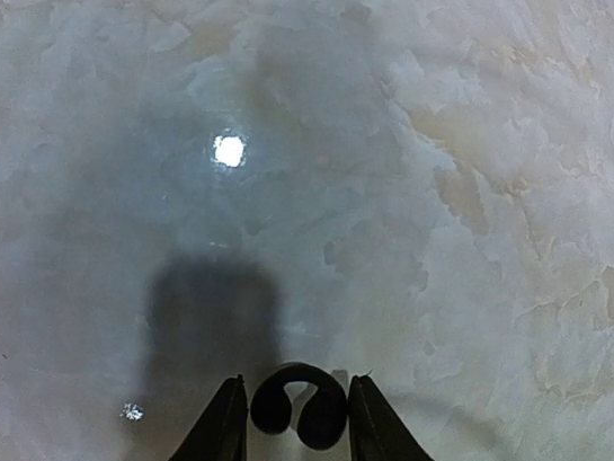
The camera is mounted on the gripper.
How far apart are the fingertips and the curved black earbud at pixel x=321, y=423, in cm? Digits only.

1.1

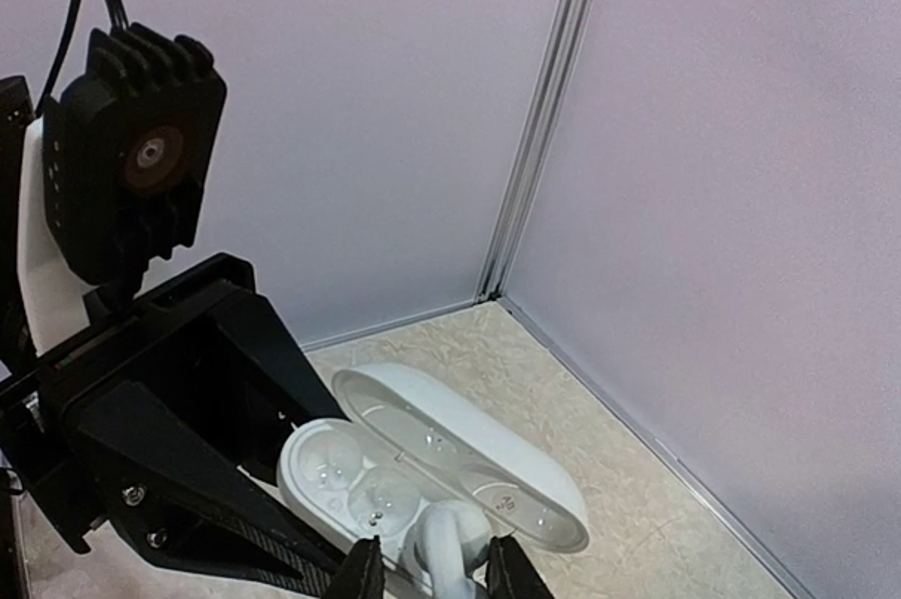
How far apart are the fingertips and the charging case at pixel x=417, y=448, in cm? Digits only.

2.5

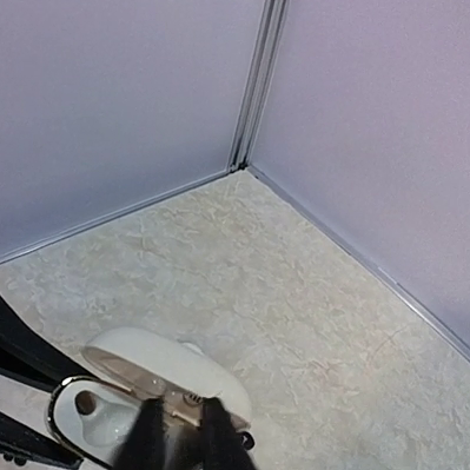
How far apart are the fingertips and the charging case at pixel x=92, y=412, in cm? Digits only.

2.5

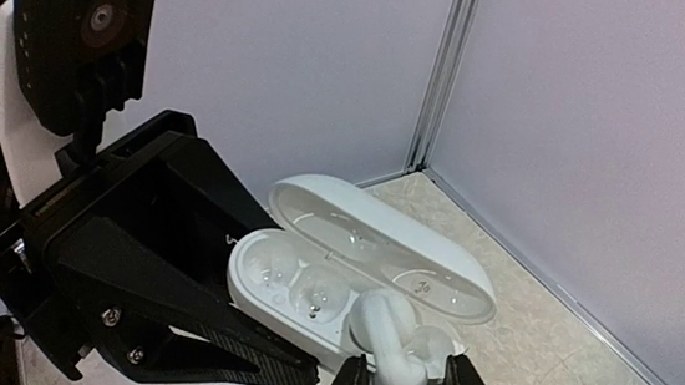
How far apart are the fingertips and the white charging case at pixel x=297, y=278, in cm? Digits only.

3.6

